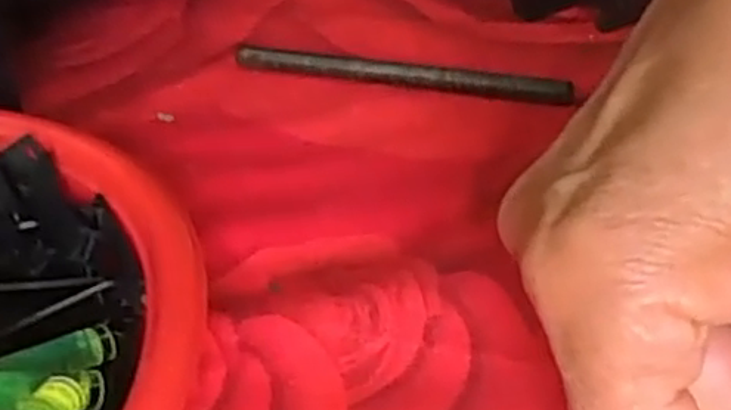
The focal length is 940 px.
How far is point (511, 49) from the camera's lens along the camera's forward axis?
1.255ft

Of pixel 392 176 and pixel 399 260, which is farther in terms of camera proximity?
pixel 392 176

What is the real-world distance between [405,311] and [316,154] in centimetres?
9.5

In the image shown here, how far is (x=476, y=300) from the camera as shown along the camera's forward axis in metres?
0.248

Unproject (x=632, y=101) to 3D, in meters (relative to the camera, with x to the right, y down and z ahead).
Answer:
(0.046, -0.018, 0.159)

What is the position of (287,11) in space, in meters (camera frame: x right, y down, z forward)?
(-0.035, -0.088, 0.430)

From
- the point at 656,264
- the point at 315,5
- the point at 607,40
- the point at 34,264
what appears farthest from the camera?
the point at 315,5

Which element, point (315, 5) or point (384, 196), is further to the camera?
point (315, 5)

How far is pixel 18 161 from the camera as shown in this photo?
11.61 inches

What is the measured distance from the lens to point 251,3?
0.441 m

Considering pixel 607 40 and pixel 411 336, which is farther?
pixel 607 40

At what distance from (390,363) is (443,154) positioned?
0.101m

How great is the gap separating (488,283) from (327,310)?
0.043m

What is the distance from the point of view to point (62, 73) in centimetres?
39.7

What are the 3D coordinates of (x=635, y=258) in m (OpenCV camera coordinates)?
(0.042, 0.009, 0.144)

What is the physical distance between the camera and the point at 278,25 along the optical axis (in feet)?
1.364

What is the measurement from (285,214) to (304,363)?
6.9cm

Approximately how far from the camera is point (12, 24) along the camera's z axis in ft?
1.295

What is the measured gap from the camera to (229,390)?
24.3 cm

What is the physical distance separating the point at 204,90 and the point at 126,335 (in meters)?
0.149

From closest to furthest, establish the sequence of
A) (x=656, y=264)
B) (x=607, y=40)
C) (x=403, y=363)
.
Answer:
1. (x=656, y=264)
2. (x=403, y=363)
3. (x=607, y=40)

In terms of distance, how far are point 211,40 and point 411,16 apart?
0.284 feet

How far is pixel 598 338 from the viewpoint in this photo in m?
0.148
